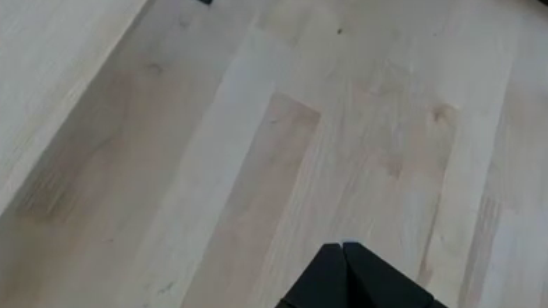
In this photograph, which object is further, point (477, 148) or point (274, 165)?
point (477, 148)

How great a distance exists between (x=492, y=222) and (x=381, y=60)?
0.200m

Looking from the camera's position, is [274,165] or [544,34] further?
[544,34]

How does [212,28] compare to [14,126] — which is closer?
[14,126]

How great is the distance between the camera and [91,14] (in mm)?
235

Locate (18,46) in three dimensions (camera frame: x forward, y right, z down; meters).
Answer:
(0.220, -0.120, -0.050)

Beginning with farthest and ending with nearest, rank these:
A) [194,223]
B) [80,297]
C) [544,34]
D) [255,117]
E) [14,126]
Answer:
1. [544,34]
2. [255,117]
3. [194,223]
4. [80,297]
5. [14,126]

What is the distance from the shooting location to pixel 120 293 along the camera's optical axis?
0.334m

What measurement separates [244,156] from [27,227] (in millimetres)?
173

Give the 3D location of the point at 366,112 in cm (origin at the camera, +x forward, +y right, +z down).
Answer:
(43.9, 9.0, -4.0)

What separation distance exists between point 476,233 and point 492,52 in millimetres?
216

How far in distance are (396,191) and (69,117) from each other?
300 millimetres

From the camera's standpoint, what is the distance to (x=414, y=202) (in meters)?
0.425

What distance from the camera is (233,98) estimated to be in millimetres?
405

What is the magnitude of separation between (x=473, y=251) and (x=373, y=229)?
0.111 meters

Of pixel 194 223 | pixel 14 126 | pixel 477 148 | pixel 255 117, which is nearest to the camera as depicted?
pixel 14 126

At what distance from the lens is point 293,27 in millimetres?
444

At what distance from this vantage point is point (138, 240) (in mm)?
349

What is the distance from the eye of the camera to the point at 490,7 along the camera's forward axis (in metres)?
0.530

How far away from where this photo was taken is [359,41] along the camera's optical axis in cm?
46.1

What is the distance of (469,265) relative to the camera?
1.384 ft

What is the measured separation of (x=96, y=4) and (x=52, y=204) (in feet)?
0.559

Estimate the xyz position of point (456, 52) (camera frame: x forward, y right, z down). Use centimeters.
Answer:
(49.5, 20.2, -11.2)
